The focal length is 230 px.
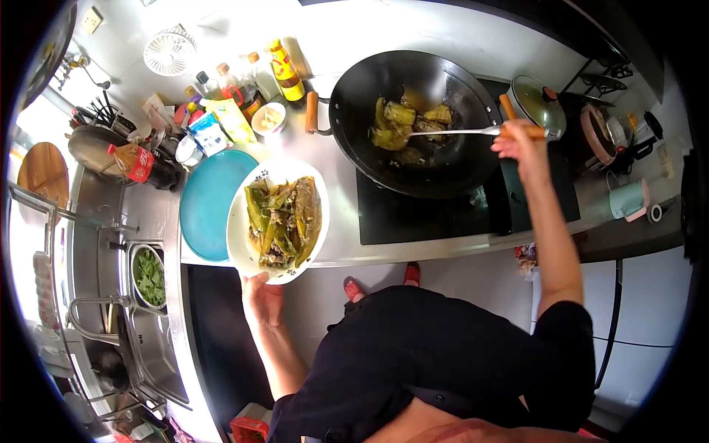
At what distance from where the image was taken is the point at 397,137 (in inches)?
21.05

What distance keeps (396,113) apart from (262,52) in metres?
0.423

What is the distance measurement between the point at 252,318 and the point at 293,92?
60.3cm

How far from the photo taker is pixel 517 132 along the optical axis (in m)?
0.276

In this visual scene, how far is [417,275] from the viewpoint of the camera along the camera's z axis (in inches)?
48.93

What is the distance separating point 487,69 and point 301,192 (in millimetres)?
752

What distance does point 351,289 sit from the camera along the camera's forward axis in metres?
1.254

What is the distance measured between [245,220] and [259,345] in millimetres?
224

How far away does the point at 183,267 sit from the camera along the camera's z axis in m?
0.580

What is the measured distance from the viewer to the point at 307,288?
1263 millimetres

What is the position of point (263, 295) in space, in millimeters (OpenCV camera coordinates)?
(-151, 148, 344)

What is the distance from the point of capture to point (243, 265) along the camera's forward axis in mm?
334

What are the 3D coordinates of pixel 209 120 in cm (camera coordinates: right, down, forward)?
(-43.9, -26.8, 55.9)

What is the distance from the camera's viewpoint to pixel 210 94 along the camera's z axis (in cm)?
54.9

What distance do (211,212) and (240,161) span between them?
18.8cm

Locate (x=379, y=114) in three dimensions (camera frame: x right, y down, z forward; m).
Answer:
(0.068, -0.234, 0.536)

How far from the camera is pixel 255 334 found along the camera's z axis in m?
0.311
